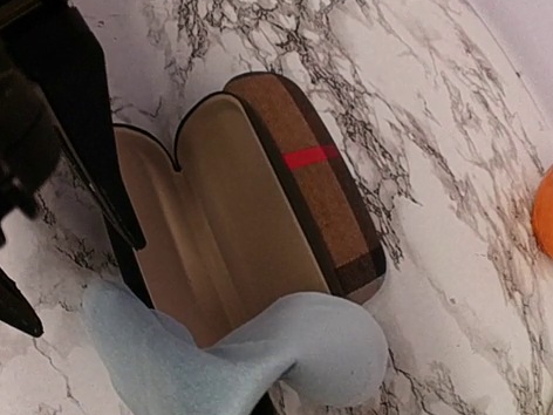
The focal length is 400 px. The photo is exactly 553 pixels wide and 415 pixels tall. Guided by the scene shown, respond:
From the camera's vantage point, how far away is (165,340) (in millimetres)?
96

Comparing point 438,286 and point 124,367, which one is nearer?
point 124,367

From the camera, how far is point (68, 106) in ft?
0.334

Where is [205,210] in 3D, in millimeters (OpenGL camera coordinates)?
(-39, -2, -223)

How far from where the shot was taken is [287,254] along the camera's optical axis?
0.640 ft

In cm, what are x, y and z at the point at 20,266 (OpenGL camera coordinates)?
(-13.9, -3.4, -18.9)

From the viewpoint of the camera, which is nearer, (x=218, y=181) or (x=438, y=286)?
(x=218, y=181)

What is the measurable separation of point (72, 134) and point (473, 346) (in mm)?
299

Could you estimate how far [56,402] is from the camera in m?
0.172

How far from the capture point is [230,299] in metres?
0.215

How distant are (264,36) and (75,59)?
0.234 meters

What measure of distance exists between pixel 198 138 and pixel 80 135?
0.378 ft

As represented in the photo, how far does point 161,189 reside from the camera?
0.224 metres

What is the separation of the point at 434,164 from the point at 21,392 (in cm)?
33.2

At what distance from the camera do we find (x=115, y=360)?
10.6 cm

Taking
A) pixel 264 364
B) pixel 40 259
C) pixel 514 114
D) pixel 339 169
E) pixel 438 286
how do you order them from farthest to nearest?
pixel 514 114 → pixel 438 286 → pixel 339 169 → pixel 40 259 → pixel 264 364

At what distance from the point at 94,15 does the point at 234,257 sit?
0.211 m

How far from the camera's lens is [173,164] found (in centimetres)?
23.3

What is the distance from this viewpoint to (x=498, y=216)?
1.083ft

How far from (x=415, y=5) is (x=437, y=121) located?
0.547 feet

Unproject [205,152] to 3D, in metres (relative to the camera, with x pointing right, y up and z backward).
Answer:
(-0.039, 0.030, -0.219)

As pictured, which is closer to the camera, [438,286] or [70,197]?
[70,197]

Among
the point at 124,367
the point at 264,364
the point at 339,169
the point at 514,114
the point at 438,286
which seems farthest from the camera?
the point at 514,114
